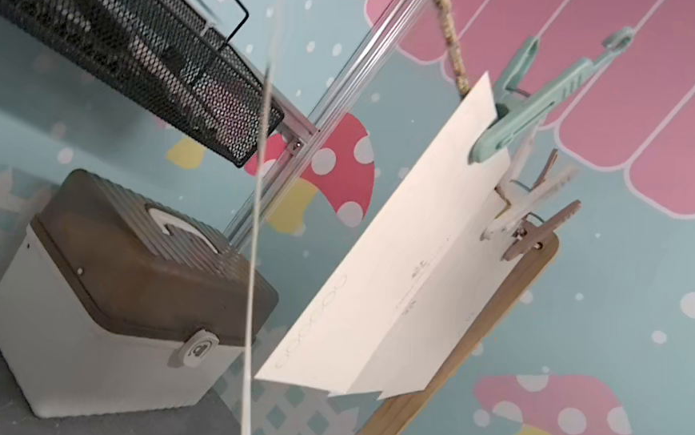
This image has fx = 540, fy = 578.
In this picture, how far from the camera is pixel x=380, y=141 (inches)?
37.6 inches

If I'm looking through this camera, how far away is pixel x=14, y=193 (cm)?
60.9 centimeters

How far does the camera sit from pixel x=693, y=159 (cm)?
79.4 centimeters

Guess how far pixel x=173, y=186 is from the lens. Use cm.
82.4 centimeters

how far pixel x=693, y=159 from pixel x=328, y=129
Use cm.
51.1 centimeters

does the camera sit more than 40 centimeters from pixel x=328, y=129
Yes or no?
yes

